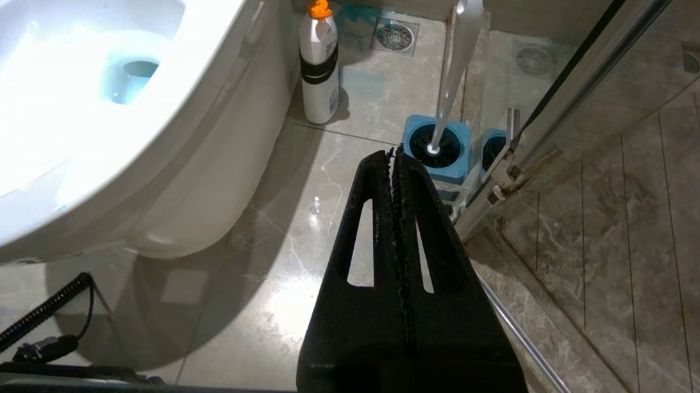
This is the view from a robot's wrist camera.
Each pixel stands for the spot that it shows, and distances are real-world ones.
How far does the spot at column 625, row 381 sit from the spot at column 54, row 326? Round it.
91 centimetres
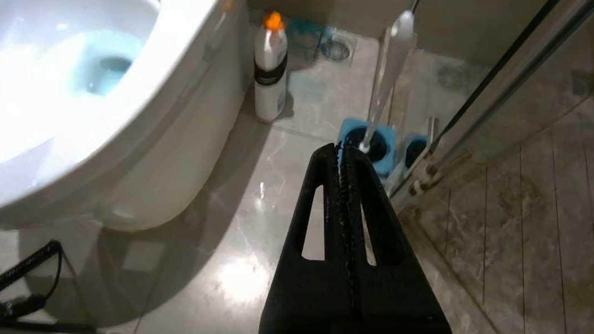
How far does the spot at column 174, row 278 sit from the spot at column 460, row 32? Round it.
87 centimetres
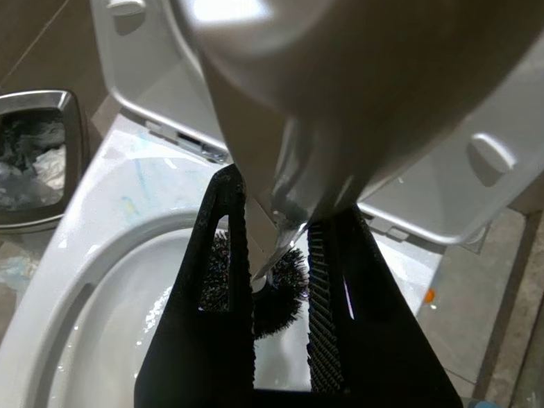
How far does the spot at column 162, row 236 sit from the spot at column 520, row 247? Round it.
76 centimetres
